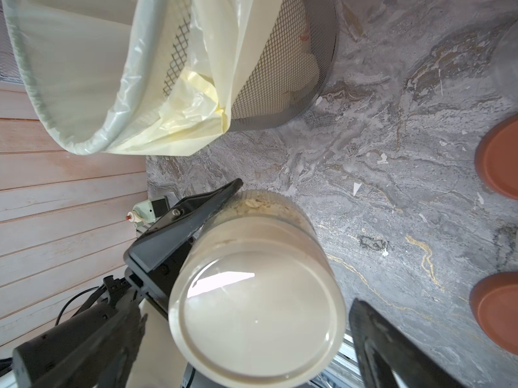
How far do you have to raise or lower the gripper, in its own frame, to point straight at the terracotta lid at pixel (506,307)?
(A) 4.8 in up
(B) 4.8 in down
(B) 4.8 in down
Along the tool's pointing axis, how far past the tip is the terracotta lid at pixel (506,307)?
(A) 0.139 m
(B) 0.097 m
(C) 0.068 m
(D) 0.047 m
(B) 0.097 m
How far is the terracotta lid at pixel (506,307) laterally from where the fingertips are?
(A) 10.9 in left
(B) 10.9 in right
(B) 10.9 in right
